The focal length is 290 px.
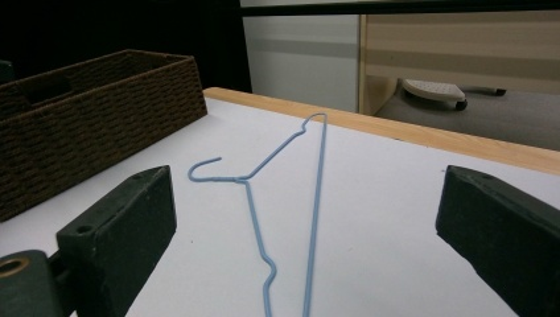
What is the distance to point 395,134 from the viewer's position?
1.601 ft

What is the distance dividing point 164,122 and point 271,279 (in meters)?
0.38

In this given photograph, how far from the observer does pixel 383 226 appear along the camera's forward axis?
302 mm

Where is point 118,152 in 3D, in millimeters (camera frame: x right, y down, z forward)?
(-268, -9, 474)

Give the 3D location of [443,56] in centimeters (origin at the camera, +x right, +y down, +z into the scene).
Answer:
(70.8, -44.2, 123.4)

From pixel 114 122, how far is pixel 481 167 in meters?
0.54

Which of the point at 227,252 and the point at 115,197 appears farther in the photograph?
the point at 227,252

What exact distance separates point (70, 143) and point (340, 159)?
39.5 centimetres

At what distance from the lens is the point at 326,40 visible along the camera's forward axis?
58.24 inches

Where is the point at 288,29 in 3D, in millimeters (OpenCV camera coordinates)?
(49, -704, 1569)

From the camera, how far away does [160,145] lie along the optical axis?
51.7cm

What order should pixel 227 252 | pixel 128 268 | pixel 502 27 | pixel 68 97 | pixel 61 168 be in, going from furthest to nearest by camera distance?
pixel 502 27, pixel 68 97, pixel 61 168, pixel 227 252, pixel 128 268

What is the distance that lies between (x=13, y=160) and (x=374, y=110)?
5.469 ft

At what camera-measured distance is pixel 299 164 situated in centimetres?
41.5

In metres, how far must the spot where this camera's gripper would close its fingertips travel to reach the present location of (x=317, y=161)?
0.31

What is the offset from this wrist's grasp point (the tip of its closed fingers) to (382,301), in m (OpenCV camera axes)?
(0.077, 0.113, 0.125)

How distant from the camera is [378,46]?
1.38m

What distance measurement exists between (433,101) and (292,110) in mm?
1533

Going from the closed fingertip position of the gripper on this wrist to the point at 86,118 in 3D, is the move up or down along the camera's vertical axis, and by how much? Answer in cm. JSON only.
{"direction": "up", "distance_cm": 6.7}

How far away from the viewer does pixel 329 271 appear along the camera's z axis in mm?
267

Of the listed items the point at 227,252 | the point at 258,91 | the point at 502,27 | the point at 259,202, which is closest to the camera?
the point at 227,252

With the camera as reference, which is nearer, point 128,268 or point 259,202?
point 128,268

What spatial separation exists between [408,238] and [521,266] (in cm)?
23.7

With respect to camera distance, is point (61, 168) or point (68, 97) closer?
point (61, 168)

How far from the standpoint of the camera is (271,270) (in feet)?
0.91

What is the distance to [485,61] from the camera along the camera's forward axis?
1151 mm

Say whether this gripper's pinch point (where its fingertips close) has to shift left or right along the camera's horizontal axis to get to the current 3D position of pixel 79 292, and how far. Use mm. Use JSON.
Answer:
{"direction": "left", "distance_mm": 51}
